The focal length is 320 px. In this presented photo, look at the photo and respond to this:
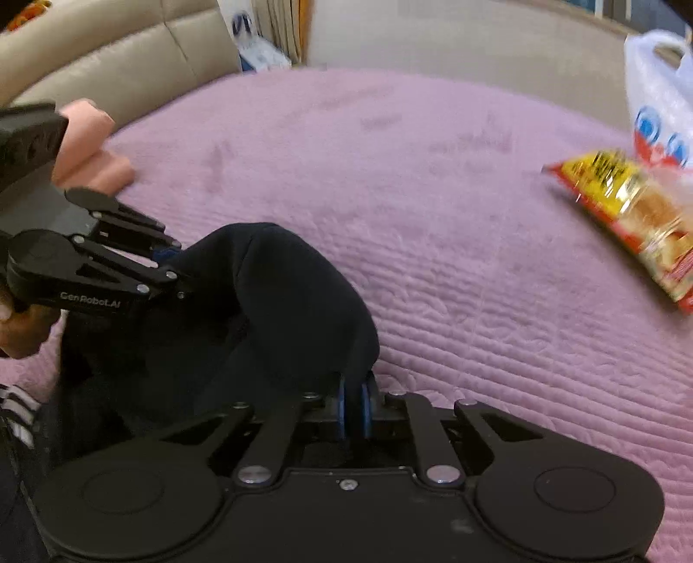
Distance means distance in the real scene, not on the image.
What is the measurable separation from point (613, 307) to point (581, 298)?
0.04 metres

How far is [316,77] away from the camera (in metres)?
0.81

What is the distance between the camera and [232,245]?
175 mm

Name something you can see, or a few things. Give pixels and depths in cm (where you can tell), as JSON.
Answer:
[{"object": "garment", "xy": [289, 318], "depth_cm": 16.5}, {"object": "padded beige headboard", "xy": [121, 56]}]

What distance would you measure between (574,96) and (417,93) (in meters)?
0.99

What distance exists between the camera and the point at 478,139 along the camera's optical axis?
0.45m

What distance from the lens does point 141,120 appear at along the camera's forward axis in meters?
0.81

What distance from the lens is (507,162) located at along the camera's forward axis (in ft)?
1.32

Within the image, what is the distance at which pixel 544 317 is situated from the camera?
236 mm

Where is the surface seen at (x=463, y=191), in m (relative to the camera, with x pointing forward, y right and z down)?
(0.354, 0.138, -0.132)

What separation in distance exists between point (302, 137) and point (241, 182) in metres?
0.15

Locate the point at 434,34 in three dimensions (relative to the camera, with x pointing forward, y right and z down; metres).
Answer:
(1.077, 0.402, -1.254)

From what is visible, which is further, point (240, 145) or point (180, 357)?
point (240, 145)

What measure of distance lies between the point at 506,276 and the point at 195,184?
0.43m

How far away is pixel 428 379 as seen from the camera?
214 millimetres

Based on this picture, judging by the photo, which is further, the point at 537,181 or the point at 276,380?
the point at 537,181

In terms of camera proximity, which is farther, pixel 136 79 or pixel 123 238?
pixel 136 79

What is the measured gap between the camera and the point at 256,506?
0.152 ft
